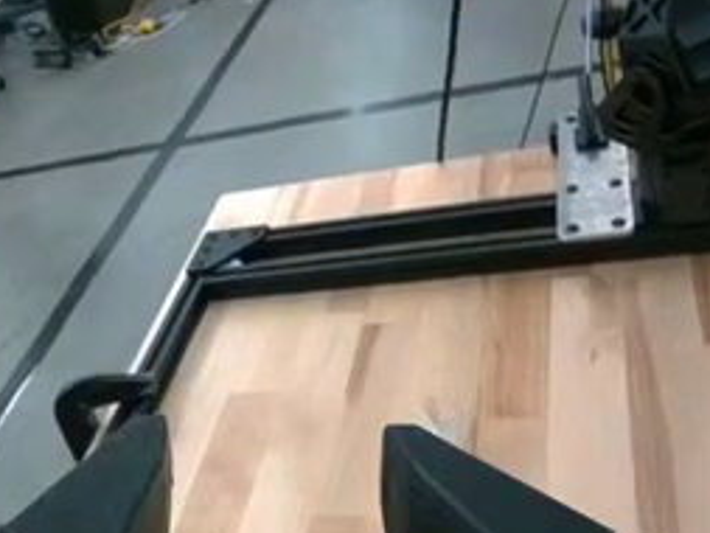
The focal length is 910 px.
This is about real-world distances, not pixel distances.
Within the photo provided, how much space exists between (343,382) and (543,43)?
268.9cm

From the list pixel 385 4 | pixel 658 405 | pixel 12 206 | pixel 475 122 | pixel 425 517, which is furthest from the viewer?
pixel 385 4

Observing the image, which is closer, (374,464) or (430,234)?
(374,464)

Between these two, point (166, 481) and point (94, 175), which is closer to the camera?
point (166, 481)

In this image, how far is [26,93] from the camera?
4171mm

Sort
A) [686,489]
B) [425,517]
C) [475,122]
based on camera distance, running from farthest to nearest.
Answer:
[475,122]
[686,489]
[425,517]

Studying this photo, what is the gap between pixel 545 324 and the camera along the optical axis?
2.079 ft

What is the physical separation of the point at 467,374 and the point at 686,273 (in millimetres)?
162

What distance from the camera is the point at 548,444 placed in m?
0.545

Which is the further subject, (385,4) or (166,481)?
(385,4)

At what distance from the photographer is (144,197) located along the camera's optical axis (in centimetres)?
295.3

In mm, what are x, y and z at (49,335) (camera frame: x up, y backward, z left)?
(-190, -2421, 847)

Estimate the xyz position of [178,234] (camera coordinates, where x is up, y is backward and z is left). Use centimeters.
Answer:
(9.8, -270.0, 53.5)

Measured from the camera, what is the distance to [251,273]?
74.7 cm

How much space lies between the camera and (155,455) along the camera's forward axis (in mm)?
93

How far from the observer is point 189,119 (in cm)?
339.2

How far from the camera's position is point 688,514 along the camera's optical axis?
1.595 feet

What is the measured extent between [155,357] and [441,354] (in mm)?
215

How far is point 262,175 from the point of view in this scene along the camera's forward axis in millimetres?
2869

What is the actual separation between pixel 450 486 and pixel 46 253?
9.524ft

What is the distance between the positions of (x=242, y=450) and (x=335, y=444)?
0.064 metres

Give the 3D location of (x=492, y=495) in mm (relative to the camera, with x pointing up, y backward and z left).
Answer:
(-21, -87, -12)

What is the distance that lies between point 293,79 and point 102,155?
767 millimetres
